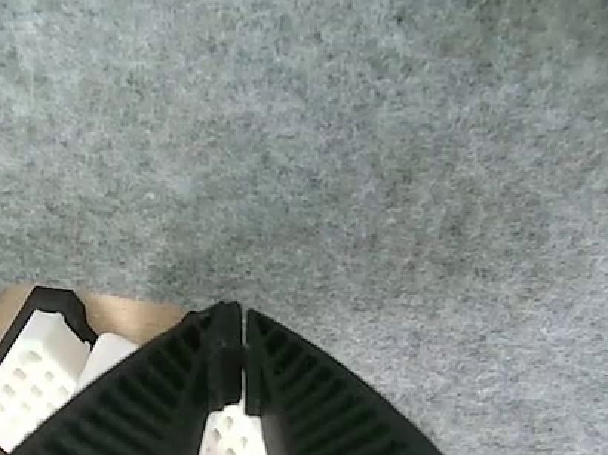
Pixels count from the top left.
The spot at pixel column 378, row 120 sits 17.7 cm from the camera.
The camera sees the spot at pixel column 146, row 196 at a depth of 19.8 cm.
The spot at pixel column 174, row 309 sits 22.6 cm from the camera.
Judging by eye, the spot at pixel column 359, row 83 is 17.1 cm from the camera.
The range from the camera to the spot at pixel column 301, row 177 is 18.9 cm.
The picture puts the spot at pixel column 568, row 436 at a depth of 24.0 cm.
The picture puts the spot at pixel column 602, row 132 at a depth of 17.3 cm.
